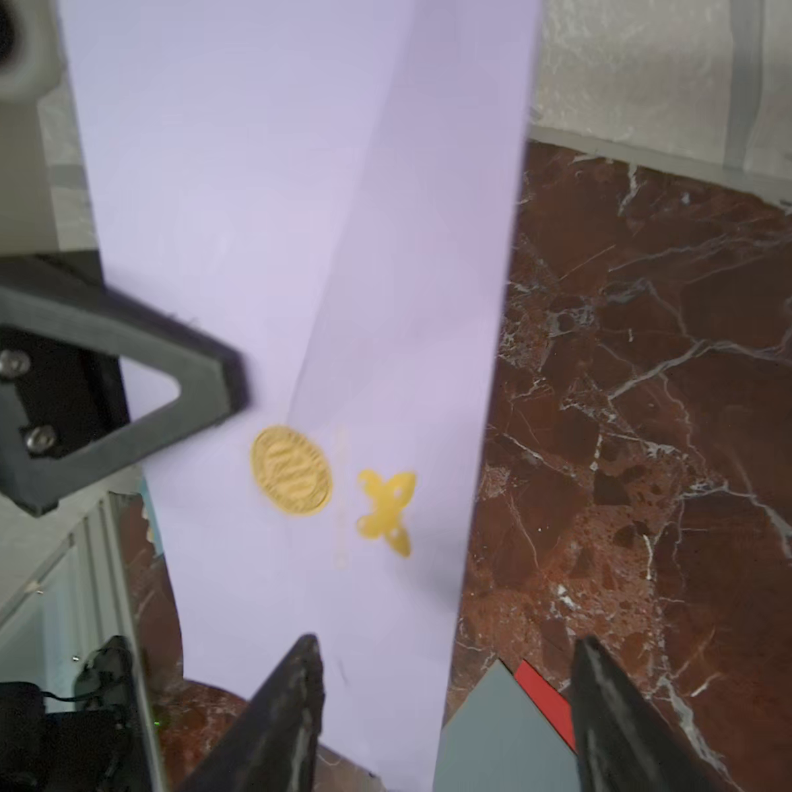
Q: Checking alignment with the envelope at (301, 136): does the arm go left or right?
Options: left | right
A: left
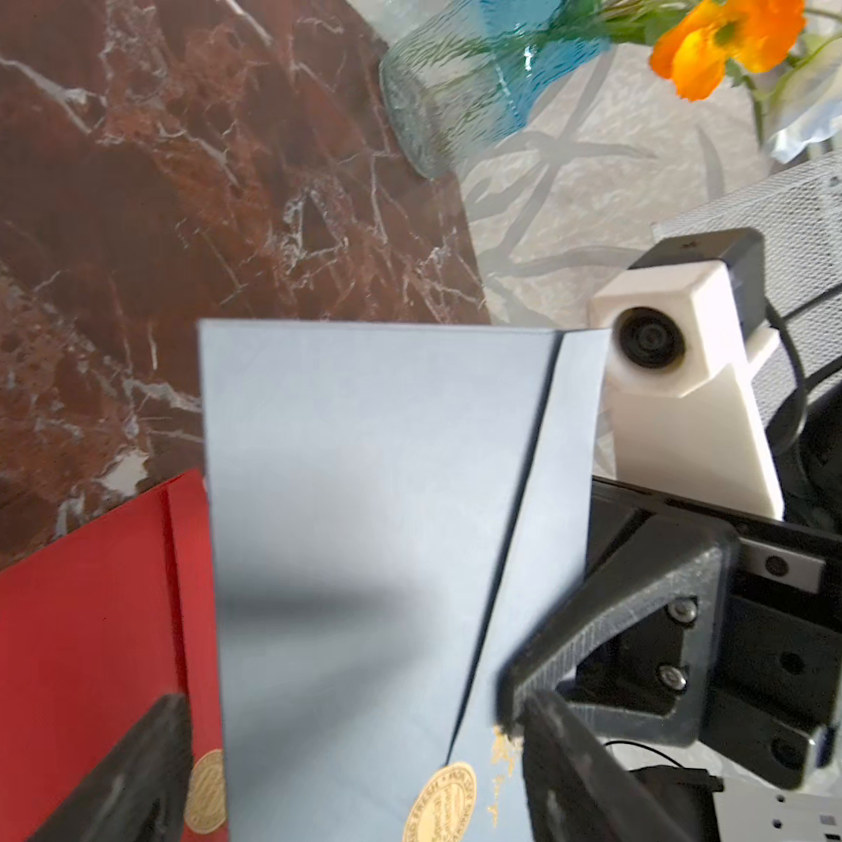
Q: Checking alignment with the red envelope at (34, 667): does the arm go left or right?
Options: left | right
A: left
